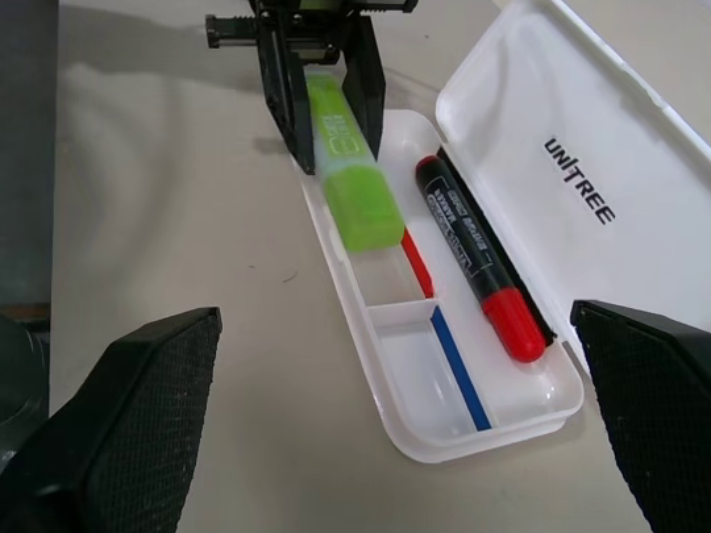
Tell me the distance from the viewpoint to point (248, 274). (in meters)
0.24
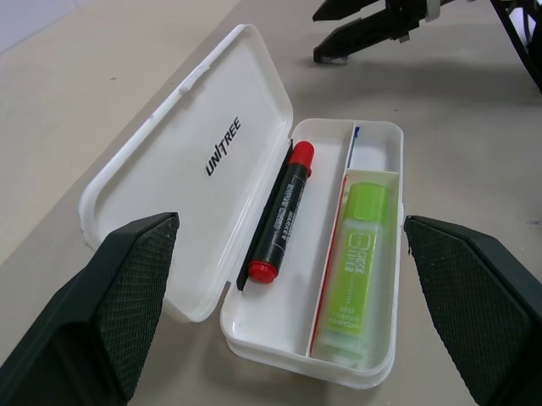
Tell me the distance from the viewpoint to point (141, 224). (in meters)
0.09
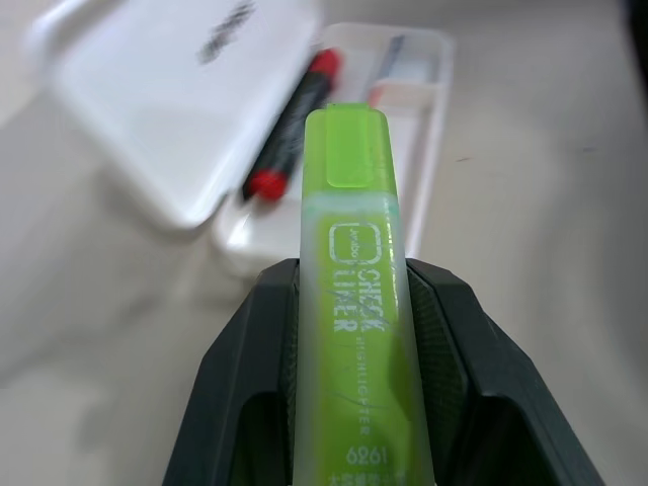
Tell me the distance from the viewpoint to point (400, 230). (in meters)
0.09
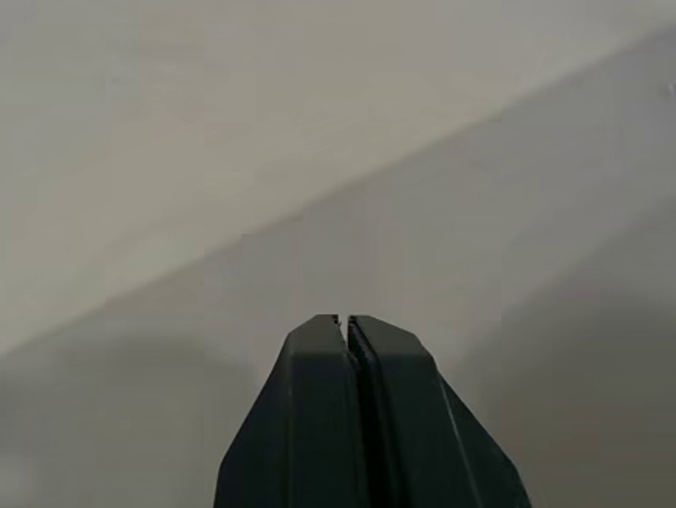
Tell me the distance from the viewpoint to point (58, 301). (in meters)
0.19
